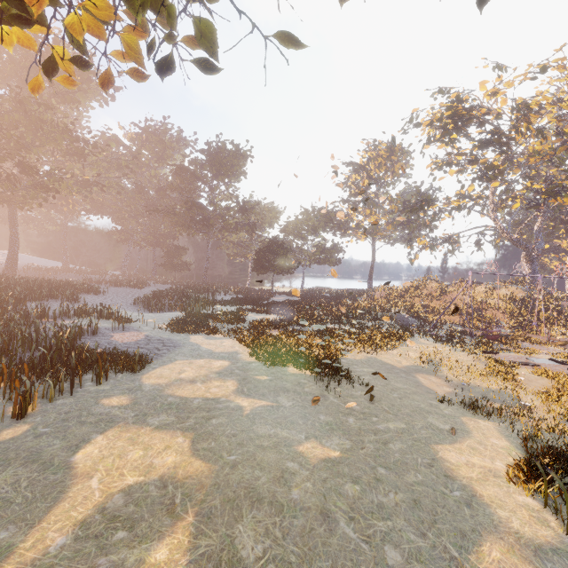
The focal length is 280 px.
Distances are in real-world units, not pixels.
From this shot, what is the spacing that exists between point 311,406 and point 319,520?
13.8 ft

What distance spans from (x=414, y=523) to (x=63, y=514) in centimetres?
636

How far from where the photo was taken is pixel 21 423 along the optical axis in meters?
7.52

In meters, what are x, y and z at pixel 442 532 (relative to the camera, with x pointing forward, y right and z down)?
(5.21, 2.90, 4.56)

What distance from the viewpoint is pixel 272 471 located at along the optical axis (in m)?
6.38

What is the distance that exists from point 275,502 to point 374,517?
1913 millimetres

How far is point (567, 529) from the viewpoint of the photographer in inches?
206

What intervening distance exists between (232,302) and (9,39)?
92.2ft

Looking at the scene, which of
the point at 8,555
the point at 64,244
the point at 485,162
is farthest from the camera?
the point at 64,244

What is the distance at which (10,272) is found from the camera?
4009 cm

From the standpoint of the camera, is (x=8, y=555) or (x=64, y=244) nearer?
(x=8, y=555)

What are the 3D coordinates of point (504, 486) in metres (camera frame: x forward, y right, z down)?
(6.39, 4.96, 4.56)

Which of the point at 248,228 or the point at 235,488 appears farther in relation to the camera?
the point at 248,228

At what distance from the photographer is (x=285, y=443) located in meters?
7.41

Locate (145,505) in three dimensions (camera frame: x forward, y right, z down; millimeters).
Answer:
(5285, -2568, 4121)

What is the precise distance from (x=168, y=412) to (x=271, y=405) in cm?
318

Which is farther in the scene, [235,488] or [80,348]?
[80,348]

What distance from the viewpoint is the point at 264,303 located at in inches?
1289

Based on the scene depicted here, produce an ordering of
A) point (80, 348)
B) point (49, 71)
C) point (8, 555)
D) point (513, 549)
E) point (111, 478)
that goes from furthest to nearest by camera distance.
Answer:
point (80, 348) → point (49, 71) → point (111, 478) → point (513, 549) → point (8, 555)

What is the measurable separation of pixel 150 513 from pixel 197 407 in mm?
3856

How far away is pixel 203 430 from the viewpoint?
7746 millimetres

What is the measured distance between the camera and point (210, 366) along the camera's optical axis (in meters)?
12.6

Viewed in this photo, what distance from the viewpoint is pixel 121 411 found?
8.50 metres
